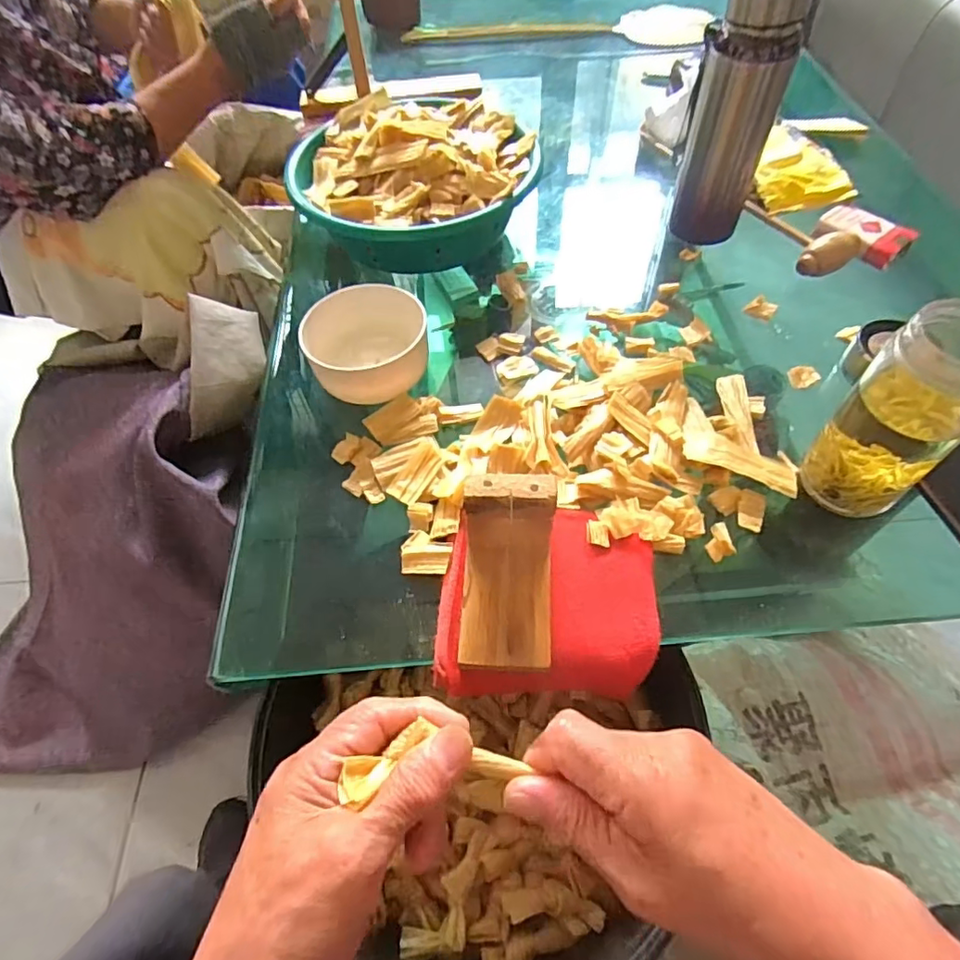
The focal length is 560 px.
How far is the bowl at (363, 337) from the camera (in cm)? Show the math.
Edge pixels: (298, 342), (428, 342)
True span ≈ 11.3 cm
Span in the image = 428 − 298 = 130 px
Distance from the camera = focal length × true span / span in the image = 560 × 11.3 / 130 = 48.7 cm
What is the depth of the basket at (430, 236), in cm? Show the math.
Edge pixels: (286, 161), (536, 186)
True span ≈ 27.3 cm
Span in the image = √((536 − 286)² + (186 − 161)²) = 251 px
Distance from the camera = focal length × true span / span in the image = 560 × 27.3 / 251 = 60.9 cm
